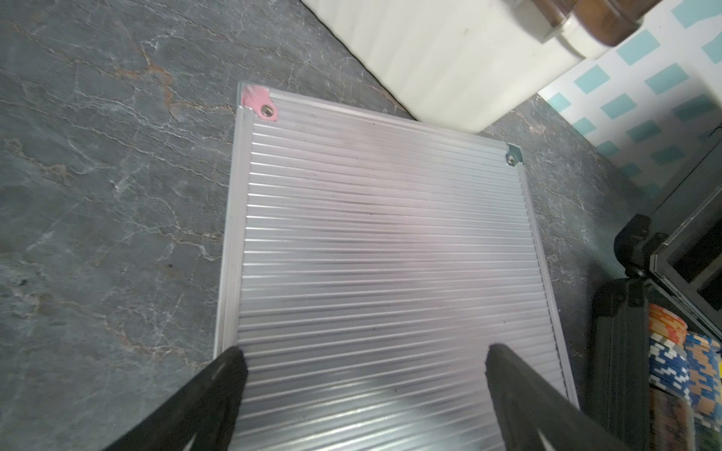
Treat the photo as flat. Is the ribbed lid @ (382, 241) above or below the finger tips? above
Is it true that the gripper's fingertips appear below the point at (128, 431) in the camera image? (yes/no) no
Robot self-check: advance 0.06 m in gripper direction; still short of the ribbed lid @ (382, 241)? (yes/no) yes
